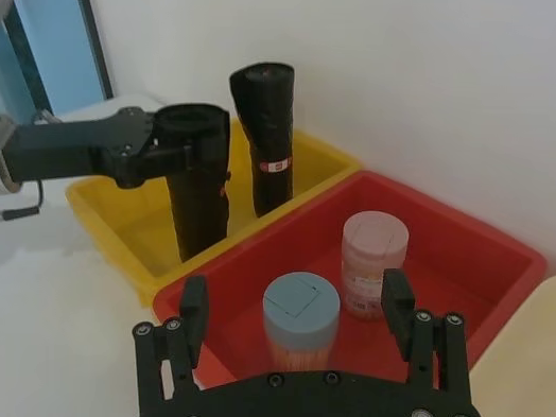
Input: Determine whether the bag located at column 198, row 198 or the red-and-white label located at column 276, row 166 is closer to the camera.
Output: The bag, it seems.
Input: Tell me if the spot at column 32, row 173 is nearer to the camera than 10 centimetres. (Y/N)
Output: N
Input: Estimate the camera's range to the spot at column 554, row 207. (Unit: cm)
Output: Around 30.7 centimetres.
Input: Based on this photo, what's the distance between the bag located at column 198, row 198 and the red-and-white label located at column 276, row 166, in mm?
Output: Roughly 101 millimetres in a straight line.
